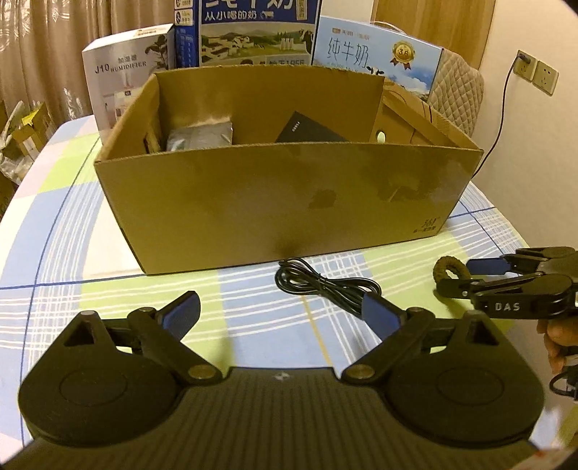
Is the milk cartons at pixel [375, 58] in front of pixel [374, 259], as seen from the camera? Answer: no
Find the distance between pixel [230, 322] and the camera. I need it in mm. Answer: ~211mm
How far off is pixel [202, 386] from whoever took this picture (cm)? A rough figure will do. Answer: ~6cm
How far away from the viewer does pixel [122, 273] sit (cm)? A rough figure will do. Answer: ~23cm
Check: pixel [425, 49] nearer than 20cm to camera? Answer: no
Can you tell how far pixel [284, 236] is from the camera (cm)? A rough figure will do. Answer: ~23cm
